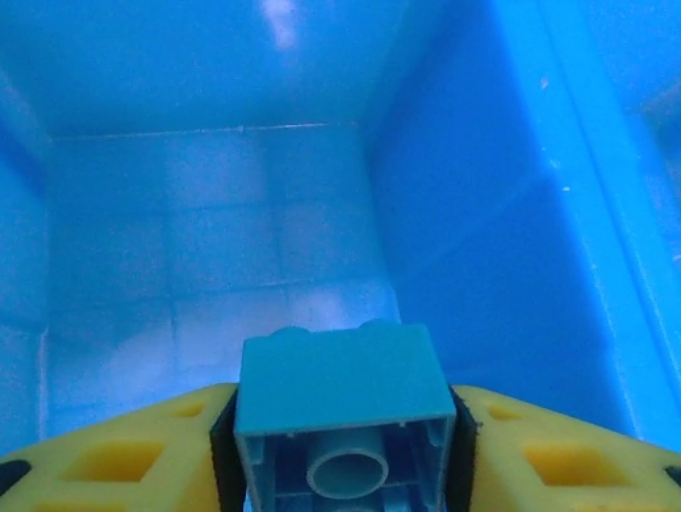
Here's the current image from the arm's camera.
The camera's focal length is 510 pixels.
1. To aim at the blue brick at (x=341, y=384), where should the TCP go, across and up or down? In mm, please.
left: 1, up: 16
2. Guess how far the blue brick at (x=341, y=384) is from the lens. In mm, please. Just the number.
77
